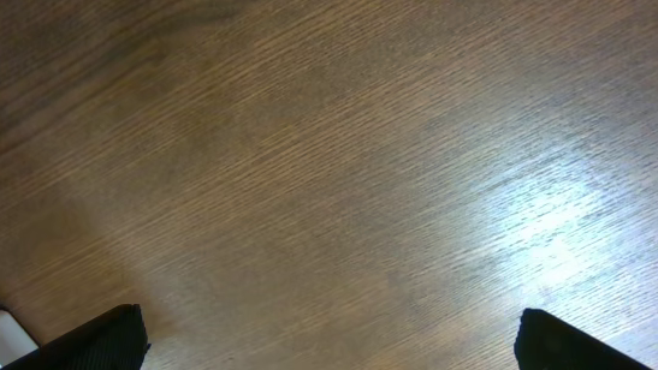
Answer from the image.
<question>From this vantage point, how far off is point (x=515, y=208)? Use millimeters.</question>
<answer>It's roughly 232 millimeters from the lens.</answer>
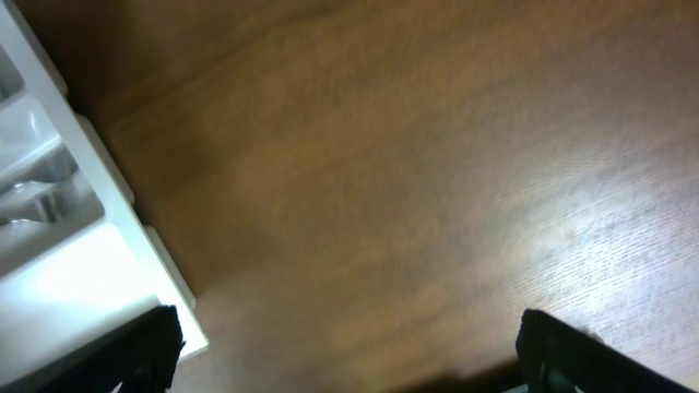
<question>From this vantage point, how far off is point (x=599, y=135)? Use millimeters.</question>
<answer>It's roughly 259 millimeters from the lens.</answer>
